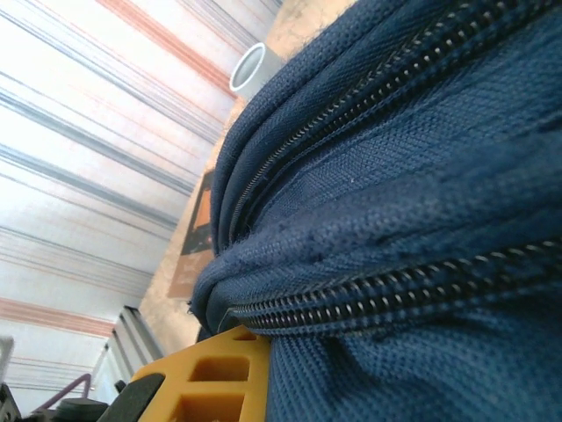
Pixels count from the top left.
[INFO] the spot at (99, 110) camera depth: 58 cm
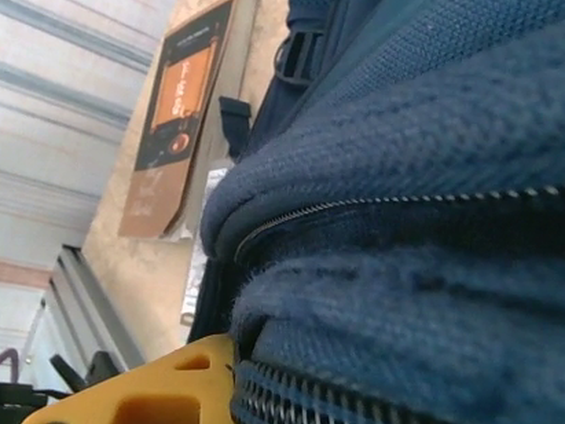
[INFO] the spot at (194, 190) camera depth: 41 cm
